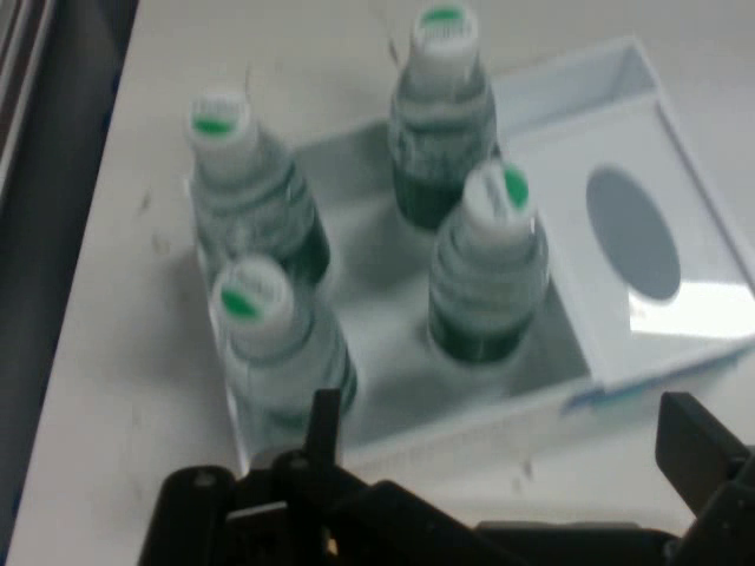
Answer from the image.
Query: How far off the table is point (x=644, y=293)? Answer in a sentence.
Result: Its height is 2.9 inches.
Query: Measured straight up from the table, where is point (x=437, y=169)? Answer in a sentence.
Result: It's 4.5 inches up.
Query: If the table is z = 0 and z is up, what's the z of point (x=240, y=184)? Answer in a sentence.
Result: It's 6.2 inches up.
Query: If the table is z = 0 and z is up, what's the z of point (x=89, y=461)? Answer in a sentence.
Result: It's 0.0 inches up.
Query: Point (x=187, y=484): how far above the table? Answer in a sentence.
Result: It's 13.3 inches up.
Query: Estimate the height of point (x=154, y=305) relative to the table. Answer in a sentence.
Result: It's 0.0 inches up.
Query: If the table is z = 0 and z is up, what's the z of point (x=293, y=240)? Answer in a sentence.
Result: It's 4.1 inches up.
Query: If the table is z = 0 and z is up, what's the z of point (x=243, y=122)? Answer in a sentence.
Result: Its height is 7.5 inches.
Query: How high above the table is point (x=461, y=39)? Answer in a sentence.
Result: It's 7.5 inches up.
